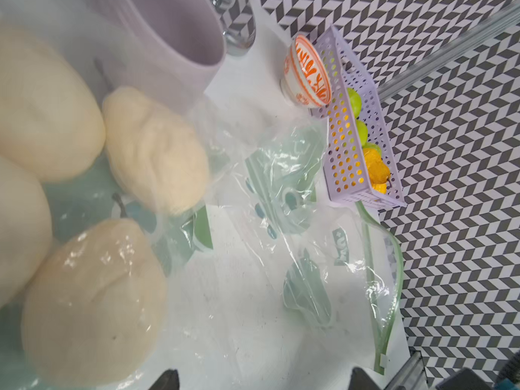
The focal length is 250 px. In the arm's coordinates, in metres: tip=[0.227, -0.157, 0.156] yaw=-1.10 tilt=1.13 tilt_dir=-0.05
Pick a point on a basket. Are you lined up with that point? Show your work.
Basket: at (346, 169)
Going straight down, the gripper lands at: (143, 366)
Offset right in the picture ≈ 0.321 m
Offset up in the picture ≈ 0.294 m
Picture right, in the arm's axes = (cos(yaw), sin(yaw)) = (cos(-1.10), sin(-1.10)) = (0.454, -0.891)
Picture up, in the arm's axes = (-sin(yaw), cos(yaw)) = (0.891, 0.454)
Move = offset right × picture right + offset up × picture up = 0.321 × (0.454, -0.891) + 0.294 × (0.891, 0.454) = (0.408, -0.153) m
New position = tip + move = (0.227, -0.157) + (0.408, -0.153) = (0.635, -0.310) m
Distance to move = √(0.408² + (-0.153)²) = 0.436 m
Lined up (within 0.02 m)? 0.436 ≥ 0.02, so no
